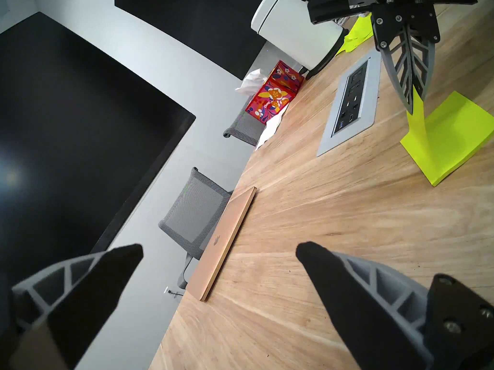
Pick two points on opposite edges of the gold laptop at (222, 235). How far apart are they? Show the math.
Real size ≈ 30.7 cm
Edges: (194, 296), (244, 191)
Apparent size = √((244 - 194)² + (296 - 191)²) = 116 px
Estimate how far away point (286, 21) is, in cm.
63.7
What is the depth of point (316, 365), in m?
0.176
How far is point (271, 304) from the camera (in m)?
0.286
